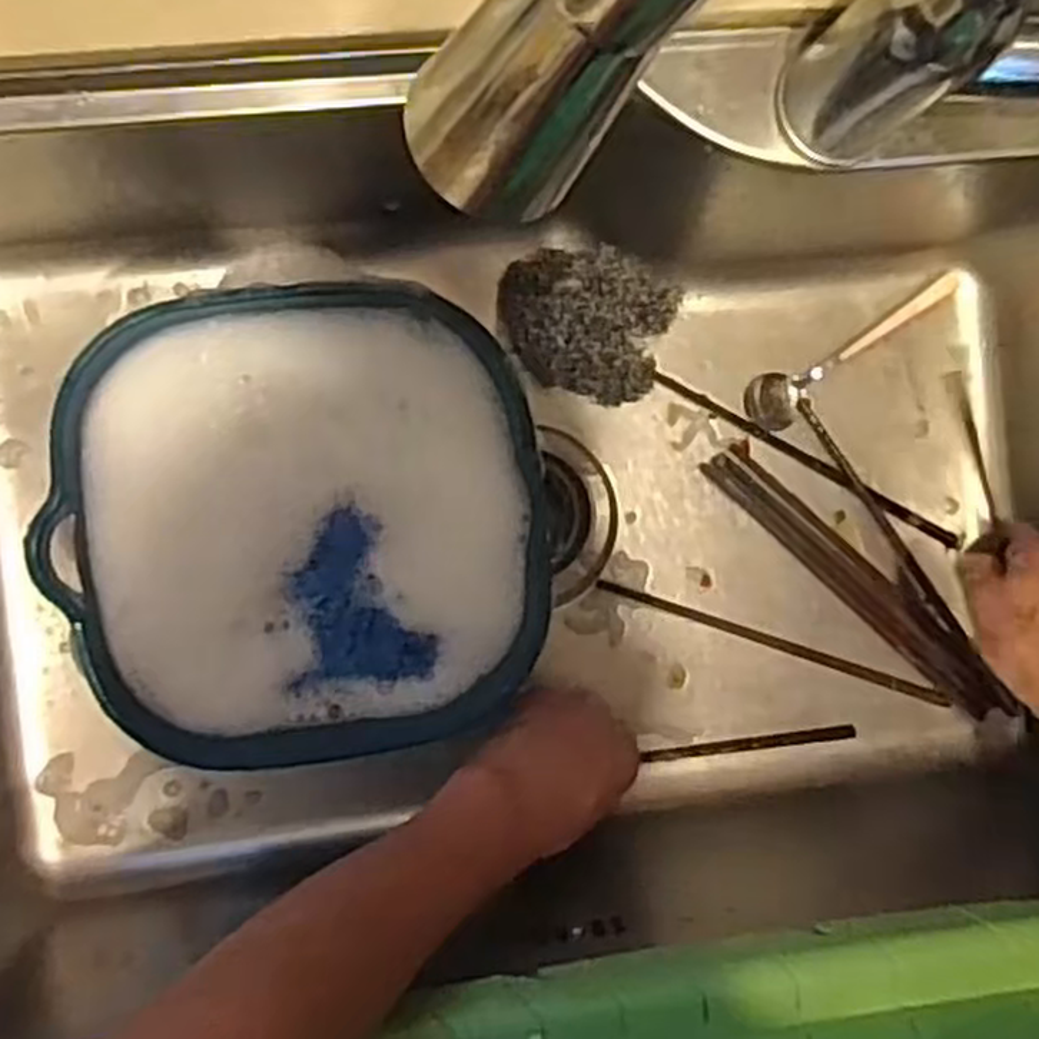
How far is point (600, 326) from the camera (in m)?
0.624
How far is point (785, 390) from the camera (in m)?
0.656
